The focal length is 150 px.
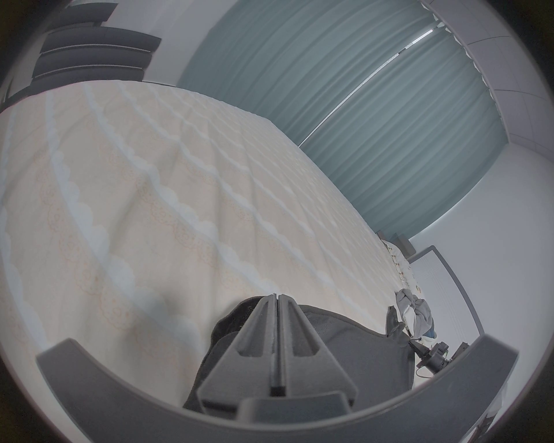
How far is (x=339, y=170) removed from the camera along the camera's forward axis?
1354 mm

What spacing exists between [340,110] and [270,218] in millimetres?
1431

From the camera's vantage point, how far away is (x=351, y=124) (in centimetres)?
111.3

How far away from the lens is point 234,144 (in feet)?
0.97

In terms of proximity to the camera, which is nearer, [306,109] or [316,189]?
[316,189]

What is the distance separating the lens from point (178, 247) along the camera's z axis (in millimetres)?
108

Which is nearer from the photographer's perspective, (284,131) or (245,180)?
(245,180)

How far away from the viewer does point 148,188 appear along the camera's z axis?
0.11 meters

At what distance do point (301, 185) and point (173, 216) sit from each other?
0.37 metres

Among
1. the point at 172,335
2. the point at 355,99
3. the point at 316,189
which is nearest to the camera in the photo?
the point at 172,335

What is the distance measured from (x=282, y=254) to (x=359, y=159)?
4.811 ft

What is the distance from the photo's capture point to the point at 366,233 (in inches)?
31.17

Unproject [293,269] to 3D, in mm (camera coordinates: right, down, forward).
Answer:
(21, 61, 187)

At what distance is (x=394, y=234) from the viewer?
1553 mm

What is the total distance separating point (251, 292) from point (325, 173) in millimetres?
1476

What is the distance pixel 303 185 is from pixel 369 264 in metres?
0.35

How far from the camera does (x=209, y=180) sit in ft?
0.58

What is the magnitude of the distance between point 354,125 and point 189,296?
157.5 cm

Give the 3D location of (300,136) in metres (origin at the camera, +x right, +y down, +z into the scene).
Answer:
(0.227, -0.811, 1.292)

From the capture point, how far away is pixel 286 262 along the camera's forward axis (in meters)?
0.19

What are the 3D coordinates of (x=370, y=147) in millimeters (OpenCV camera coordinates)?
(875, -693, 1166)

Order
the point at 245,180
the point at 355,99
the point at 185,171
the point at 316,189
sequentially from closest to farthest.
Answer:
the point at 185,171 < the point at 245,180 < the point at 316,189 < the point at 355,99

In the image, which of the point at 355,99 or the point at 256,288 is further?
the point at 355,99
